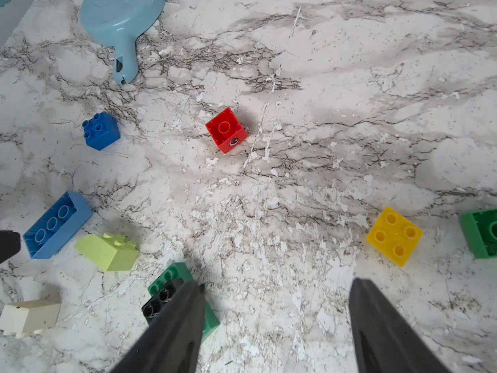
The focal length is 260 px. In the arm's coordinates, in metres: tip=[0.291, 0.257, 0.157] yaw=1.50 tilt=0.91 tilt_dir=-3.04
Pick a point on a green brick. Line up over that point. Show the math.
Green brick: pixel (494, 231)
Spot straight below the gripper: (309, 285)
Offset right in the image ~ 0.144 m
Offset up in the image ~ 0.036 m
Image right, in the arm's axes = (cos(yaw), sin(yaw)) = (cos(1.50), sin(1.50)) = (0.071, 0.997)
Image up, in the arm's axes = (-sin(yaw), cos(yaw)) = (-0.997, 0.071)
Move = offset right * image right + offset up * image up = 0.144 * (0.071, 0.997) + 0.036 * (-0.997, 0.071) = (-0.026, 0.146) m
Target = tip + move = (0.291, 0.257) + (-0.026, 0.146) = (0.265, 0.403) m
Length of the move = sqrt((-0.026)**2 + 0.146**2) = 0.148 m
Lined up before the move (within 0.02 m)? 0.148 >= 0.02, so no
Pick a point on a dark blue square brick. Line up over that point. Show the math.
Dark blue square brick: pixel (101, 128)
Spot straight below the gripper: (309, 285)
Offset right in the image ~ -0.233 m
Offset up in the image ~ 0.154 m
Image right, in the arm's axes = (cos(yaw), sin(yaw)) = (cos(1.50), sin(1.50)) = (0.071, 0.997)
Image up, in the arm's axes = (-sin(yaw), cos(yaw)) = (-0.997, 0.071)
Move = offset right * image right + offset up * image up = -0.233 * (0.071, 0.997) + 0.154 * (-0.997, 0.071) = (-0.170, -0.221) m
Target = tip + move = (0.291, 0.257) + (-0.170, -0.221) = (0.121, 0.036) m
Length of the move = sqrt((-0.170)**2 + (-0.221)**2) = 0.279 m
Lined up before the move (within 0.02 m)? 0.279 >= 0.02, so no
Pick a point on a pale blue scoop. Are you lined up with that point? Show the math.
Pale blue scoop: pixel (122, 6)
Spot straight below the gripper: (309, 285)
Offset right in the image ~ -0.246 m
Offset up in the image ~ 0.335 m
Image right, in the arm's axes = (cos(yaw), sin(yaw)) = (cos(1.50), sin(1.50)) = (0.071, 0.997)
Image up, in the arm's axes = (-sin(yaw), cos(yaw)) = (-0.997, 0.071)
Move = offset right * image right + offset up * image up = -0.246 * (0.071, 0.997) + 0.335 * (-0.997, 0.071) = (-0.351, -0.221) m
Target = tip + move = (0.291, 0.257) + (-0.351, -0.221) = (-0.060, 0.036) m
Length of the move = sqrt((-0.351)**2 + (-0.221)**2) = 0.415 m
Lined up (within 0.02 m)? 0.415 >= 0.02, so no
